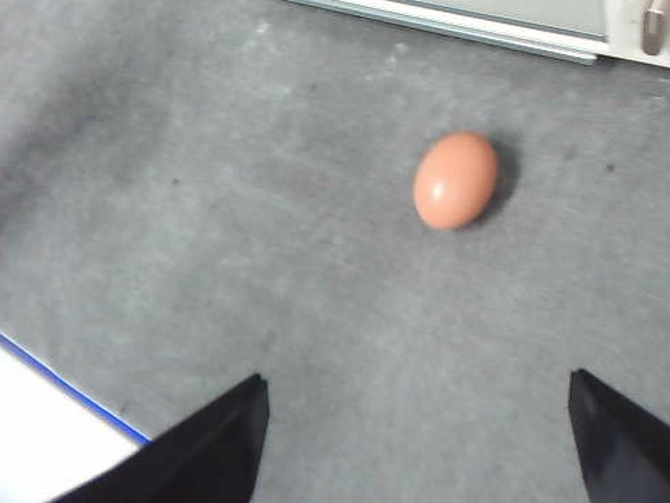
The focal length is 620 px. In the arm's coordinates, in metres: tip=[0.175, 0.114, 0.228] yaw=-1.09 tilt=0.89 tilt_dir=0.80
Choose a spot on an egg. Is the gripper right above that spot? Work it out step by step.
Egg: pixel (454, 182)
Going straight down, the gripper lands at: (574, 486)
Offset right in the image ≈ -0.043 m
Offset up in the image ≈ 0.153 m
Image right, in the arm's axes = (cos(yaw), sin(yaw)) = (cos(-1.09), sin(-1.09)) = (0.462, -0.887)
Image up, in the arm's axes = (-sin(yaw), cos(yaw)) = (0.887, 0.462)
Move = offset right × image right + offset up × image up = -0.043 × (0.462, -0.887) + 0.153 × (0.887, 0.462) = (0.116, 0.109) m
New position = tip + move = (0.175, 0.114) + (0.116, 0.109) = (0.291, 0.223) m
Distance to move = √(0.116² + 0.109²) = 0.159 m
Lined up (within 0.02 m)? 0.159 ≥ 0.02, so no
